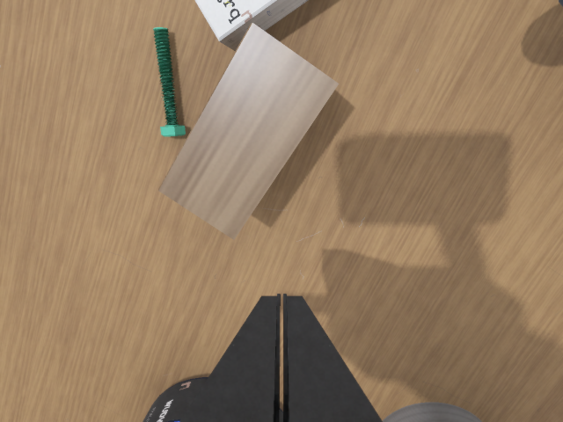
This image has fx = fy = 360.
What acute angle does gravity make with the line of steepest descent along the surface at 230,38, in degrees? About 1 degree
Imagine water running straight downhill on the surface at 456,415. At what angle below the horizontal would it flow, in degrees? About 85 degrees
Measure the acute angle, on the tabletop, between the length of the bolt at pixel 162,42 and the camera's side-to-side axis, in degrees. About 88 degrees
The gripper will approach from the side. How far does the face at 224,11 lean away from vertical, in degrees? About 90 degrees
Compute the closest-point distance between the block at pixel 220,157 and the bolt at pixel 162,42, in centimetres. About 1.0 cm
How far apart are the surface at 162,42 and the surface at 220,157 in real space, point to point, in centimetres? About 5.8 cm
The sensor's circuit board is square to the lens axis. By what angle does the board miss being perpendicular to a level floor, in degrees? About 72 degrees
